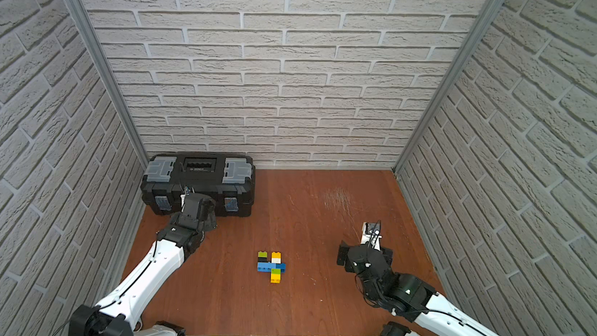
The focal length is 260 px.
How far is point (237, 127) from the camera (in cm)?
110.5
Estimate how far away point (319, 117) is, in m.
1.071
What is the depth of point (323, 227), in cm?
104.4
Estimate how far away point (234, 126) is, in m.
1.111
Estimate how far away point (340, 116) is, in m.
1.057
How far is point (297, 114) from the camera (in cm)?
106.3
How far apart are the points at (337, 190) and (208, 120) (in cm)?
63.2
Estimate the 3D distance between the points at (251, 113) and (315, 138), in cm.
30.3
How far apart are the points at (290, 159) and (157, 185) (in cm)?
60.9
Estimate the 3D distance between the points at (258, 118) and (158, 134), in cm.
43.8
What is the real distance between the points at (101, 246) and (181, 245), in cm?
52.8
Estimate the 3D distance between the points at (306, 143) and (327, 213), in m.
0.329
